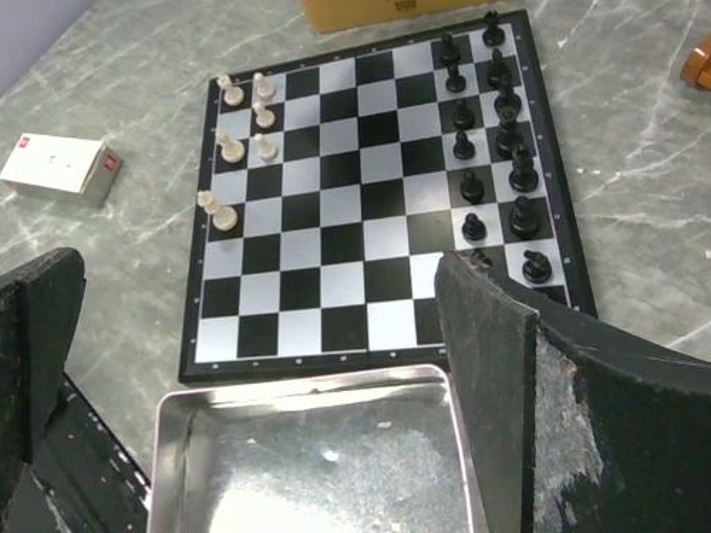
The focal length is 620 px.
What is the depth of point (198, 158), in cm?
56.4
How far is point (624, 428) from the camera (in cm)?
6.7
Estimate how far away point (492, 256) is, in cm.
40.9
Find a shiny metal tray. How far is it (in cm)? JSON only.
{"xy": [172, 462], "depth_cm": 41.3}
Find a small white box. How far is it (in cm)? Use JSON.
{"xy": [63, 168], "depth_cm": 57.2}
